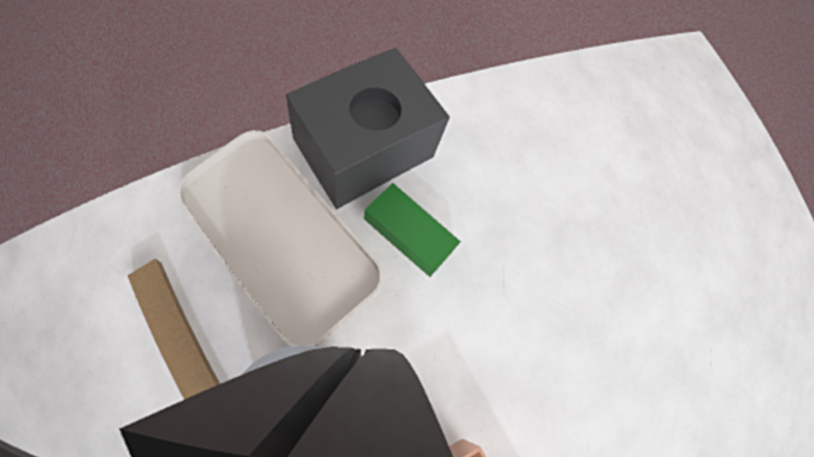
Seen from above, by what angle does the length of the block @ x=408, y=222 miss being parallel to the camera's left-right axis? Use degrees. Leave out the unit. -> 41
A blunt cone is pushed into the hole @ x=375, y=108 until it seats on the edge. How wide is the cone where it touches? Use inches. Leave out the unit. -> 1.6
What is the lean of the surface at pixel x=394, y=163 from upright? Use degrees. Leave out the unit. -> 0
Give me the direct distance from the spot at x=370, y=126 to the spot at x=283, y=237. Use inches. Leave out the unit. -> 4.5
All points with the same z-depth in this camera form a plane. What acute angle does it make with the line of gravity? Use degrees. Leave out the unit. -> 69
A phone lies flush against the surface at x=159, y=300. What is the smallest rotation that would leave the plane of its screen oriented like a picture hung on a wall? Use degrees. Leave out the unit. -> 90
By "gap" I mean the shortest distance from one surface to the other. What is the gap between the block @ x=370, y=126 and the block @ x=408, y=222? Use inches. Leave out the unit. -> 0.4
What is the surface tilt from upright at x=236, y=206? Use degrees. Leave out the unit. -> 90
